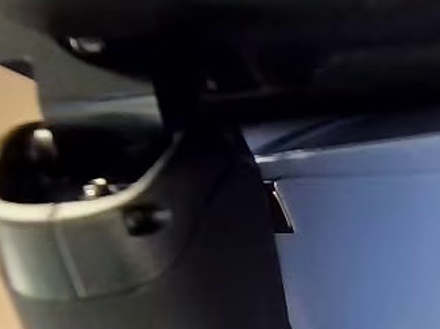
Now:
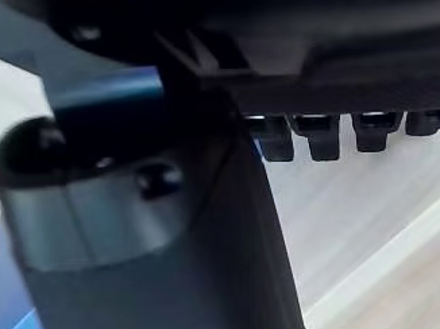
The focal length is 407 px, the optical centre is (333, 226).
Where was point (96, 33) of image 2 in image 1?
on the gripper
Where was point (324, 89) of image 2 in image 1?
on the gripper
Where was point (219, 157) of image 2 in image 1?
on the gripper
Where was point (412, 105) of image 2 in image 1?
on the gripper
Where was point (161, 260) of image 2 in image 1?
on the gripper
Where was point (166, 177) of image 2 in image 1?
on the gripper
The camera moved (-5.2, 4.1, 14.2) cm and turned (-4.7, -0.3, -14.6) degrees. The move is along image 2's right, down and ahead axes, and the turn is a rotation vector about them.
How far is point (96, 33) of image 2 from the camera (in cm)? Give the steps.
In image 1: it moves with the camera, so can't triangulate
Estimated depth: about 4.8 cm
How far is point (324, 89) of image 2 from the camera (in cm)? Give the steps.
In image 1: it moves with the camera, so can't triangulate
Estimated depth: about 6.4 cm
